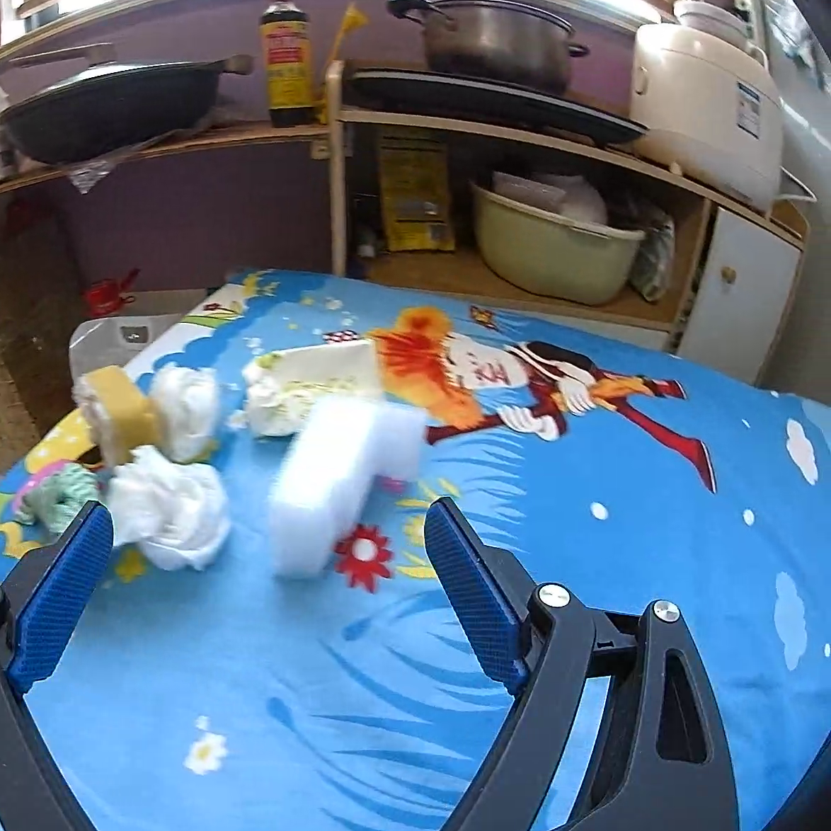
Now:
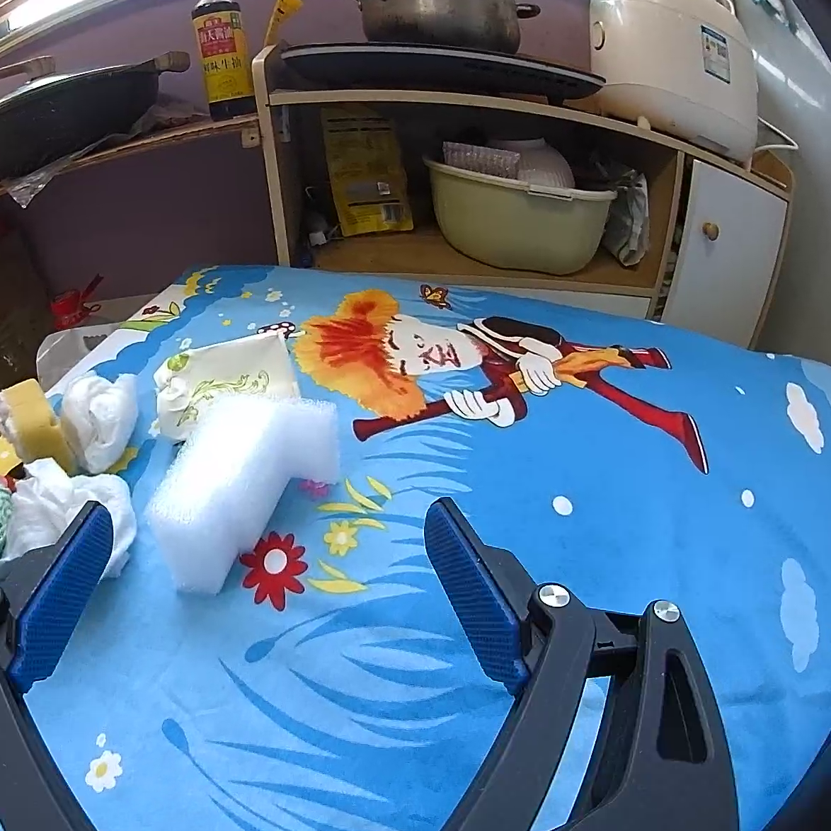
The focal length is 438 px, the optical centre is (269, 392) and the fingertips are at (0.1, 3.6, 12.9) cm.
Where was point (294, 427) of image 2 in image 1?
[389, 428]
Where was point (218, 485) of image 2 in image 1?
[336, 478]
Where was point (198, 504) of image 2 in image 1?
[320, 495]
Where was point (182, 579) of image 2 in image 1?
[287, 565]
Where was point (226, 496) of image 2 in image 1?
[342, 488]
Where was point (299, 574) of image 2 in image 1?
[386, 561]
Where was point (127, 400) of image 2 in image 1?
[215, 394]
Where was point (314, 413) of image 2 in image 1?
[407, 417]
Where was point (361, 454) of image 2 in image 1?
[431, 457]
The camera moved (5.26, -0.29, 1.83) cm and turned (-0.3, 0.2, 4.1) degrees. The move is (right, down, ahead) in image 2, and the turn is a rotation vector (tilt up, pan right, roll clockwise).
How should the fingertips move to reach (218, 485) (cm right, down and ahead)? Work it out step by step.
In image 1: (336, 478)
Lens distortion: small
Without the rotation = (336, 478) rotated by (0.3, -0.2, -4.1) degrees = (340, 471)
Disparity in x = 340 - 218 = 122 px
Pixels from centre = 340 - 269 = 71 px
Depth = (focal length · move right - pixels from centre · move ahead) / disparity = (438 · 5.26 - 71 · 1.83) / 122 = (2303.88 - 129.93) / 122 = 2173.95 / 122 = 17.8 cm
Right of the camera = (x - centre x) · depth / focal length = (218 - 269) · 17.8 / 438 = -2.1 cm
Down from the camera = (y - centre y) · depth / focal length = (485 - 392) · 17.8 / 438 = 3.8 cm
Offset = (right, down, depth) - fingertips = (-2.1, 3.8, 17.8) - (0.1, 3.6, 12.9) = (-2.2, 0.2, 4.9) cm
Between the fingers? no
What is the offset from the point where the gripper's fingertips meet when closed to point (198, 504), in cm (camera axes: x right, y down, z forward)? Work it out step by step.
In image 1: (320, 495)
Lens distortion: small
Without the rotation = (320, 495) rotated by (0.3, -0.2, -4.1) degrees = (326, 489)
Disparity in x = 326 - 198 = 128 px
Pixels from centre = 326 - 269 = 57 px
Depth = (focal length · move right - pixels from centre · move ahead) / disparity = (438 · 5.26 - 57 · 1.83) / 128 = (2303.88 - 104.31) / 128 = 2199.57 / 128 = 17.2 cm
Right of the camera ≈ -2.9 cm
Down from the camera ≈ 4.6 cm
Offset = (right, down, depth) - fingertips = (-2.9, 4.6, 17.2) - (0.1, 3.6, 12.9) = (-3.0, 1.0, 4.3) cm
Between the fingers? no
